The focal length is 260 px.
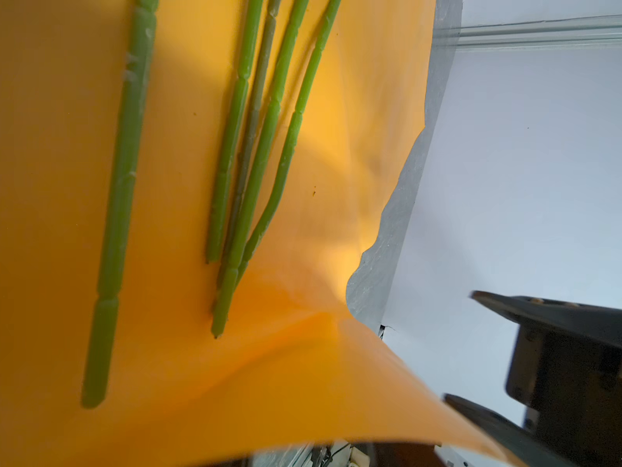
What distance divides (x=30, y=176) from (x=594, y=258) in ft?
2.700

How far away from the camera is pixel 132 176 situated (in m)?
0.080

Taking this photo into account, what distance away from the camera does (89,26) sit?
64mm

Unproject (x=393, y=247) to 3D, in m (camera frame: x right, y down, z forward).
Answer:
(0.170, 0.026, 0.549)

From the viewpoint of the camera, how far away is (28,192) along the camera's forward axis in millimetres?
62

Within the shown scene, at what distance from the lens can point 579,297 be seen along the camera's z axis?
0.571 metres

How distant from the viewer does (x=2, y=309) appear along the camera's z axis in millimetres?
63

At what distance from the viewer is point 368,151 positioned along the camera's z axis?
0.836ft

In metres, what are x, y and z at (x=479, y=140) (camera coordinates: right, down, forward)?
(0.399, -0.208, 0.632)

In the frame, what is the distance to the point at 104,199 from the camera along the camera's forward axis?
7.6cm

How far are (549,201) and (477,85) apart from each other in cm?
29.3

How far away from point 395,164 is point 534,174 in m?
0.440

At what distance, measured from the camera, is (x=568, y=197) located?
57.2 centimetres

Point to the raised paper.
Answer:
(290, 404)

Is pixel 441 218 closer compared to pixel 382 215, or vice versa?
pixel 382 215

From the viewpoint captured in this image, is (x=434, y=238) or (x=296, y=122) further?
(x=434, y=238)

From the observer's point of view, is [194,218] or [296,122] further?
[296,122]

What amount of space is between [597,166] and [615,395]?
61.2 cm
